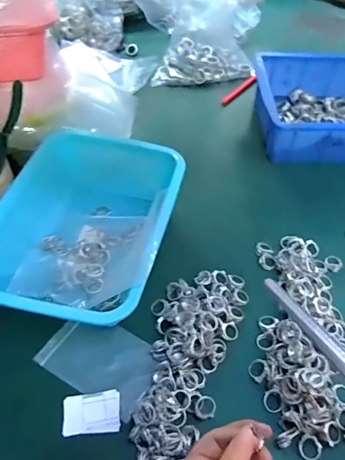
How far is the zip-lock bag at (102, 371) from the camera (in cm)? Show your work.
Edges: (57, 331), (146, 390)
True size: about 11.6 cm
Size in the image = sqrt((146 - 57)^2 + (390 - 331)^2) = 107 px
Focal length: about 410 px
Depth = focal length * true size / size in the image = 410 * 11.6 / 107 = 44.4 cm
